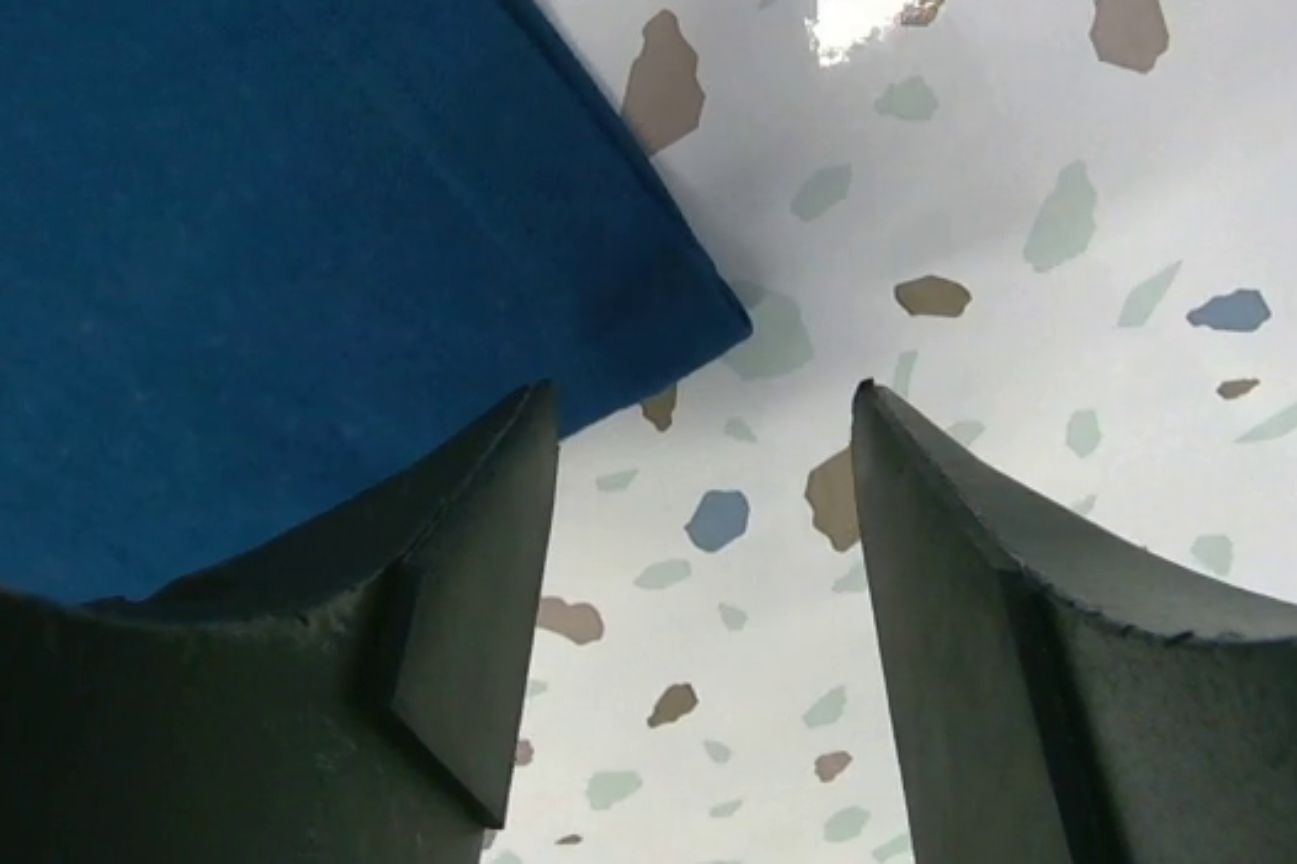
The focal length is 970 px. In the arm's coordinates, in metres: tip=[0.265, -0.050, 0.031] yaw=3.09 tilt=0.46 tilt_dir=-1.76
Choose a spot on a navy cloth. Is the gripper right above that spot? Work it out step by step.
Navy cloth: at (267, 185)
Going straight down, the gripper lands at: (695, 345)
Error right in the picture ~ -0.067 m
Error up in the picture ~ 0.031 m
Picture right, in the arm's axes = (cos(yaw), sin(yaw)) = (cos(3.09), sin(3.09)) = (-0.999, 0.052)
Picture up, in the arm's axes = (-sin(yaw), cos(yaw)) = (-0.052, -0.999)
Move = error right * picture right + error up * picture up = -0.067 * (-0.999, 0.052) + 0.031 * (-0.052, -0.999) = (0.065, -0.034) m
Goal = tip + move = (0.265, -0.050) + (0.065, -0.034) = (0.330, -0.084) m
Distance to move = sqrt(0.065**2 + (-0.034)**2) = 0.073 m
Lined up (within 0.02 m)? 0.073 >= 0.02, so no
